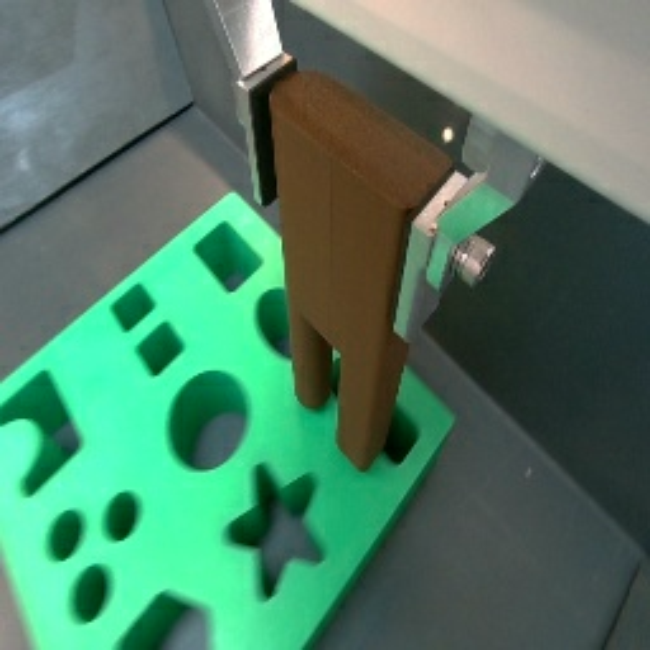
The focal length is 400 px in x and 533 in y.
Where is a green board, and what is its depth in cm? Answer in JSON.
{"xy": [120, 519], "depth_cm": 24.6}
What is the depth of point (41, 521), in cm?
23.1
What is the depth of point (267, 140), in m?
0.142
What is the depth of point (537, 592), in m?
0.252
